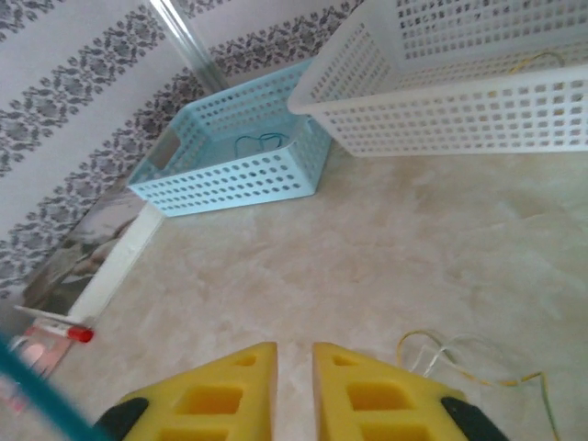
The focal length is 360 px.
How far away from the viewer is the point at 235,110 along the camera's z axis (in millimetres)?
616

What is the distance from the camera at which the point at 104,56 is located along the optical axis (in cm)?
65.1

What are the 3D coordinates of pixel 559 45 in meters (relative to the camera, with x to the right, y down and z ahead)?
(0.300, -0.203, 0.405)

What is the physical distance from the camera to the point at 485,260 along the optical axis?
0.288 m

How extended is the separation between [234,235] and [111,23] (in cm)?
49.5

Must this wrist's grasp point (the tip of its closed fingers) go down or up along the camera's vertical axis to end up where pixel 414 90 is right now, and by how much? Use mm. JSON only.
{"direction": "up", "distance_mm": 146}

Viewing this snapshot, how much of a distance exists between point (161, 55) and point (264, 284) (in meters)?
0.584

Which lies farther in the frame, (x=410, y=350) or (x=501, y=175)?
(x=501, y=175)

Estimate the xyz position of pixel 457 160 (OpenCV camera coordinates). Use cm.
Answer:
(16.9, -6.6, 37.3)

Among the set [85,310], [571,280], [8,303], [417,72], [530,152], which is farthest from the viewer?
[8,303]

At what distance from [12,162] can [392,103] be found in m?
0.592

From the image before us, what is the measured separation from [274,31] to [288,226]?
1.365 ft

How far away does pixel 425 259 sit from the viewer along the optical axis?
31.4cm

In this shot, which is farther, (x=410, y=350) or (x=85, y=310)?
(x=85, y=310)

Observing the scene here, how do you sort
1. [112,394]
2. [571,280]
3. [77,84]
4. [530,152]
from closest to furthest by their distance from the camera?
[571,280], [530,152], [112,394], [77,84]

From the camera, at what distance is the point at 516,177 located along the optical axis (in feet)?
1.068

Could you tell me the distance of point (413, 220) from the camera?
348 mm

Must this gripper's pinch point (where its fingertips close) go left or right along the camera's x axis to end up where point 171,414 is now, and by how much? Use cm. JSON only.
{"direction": "left", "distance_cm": 2.1}

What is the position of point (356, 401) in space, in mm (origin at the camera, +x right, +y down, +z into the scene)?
(13, 35, 72)

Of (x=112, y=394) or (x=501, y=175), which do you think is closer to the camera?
(x=501, y=175)

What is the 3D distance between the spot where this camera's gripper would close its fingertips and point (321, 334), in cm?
23.0

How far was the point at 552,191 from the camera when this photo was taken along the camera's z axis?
0.300 meters

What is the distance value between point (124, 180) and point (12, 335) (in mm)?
314

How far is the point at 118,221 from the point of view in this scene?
0.557 m

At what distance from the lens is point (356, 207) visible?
0.397 m

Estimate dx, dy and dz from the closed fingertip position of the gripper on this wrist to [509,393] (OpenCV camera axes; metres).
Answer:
(0.134, 0.071, 0.131)

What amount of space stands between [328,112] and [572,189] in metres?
0.224
